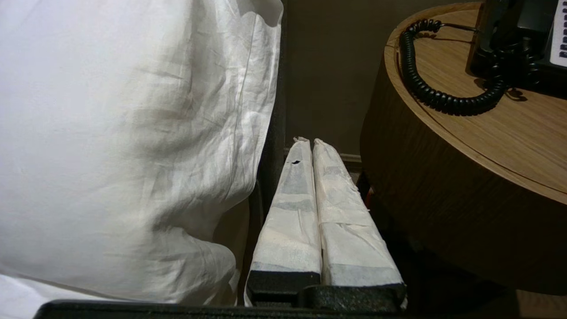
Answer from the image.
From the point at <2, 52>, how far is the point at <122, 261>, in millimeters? 172mm
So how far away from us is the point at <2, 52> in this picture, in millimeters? 202mm
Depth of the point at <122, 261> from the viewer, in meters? 0.182m
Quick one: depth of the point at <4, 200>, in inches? 6.8in
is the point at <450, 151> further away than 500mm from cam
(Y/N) N
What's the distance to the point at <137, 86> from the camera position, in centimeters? 20.8cm
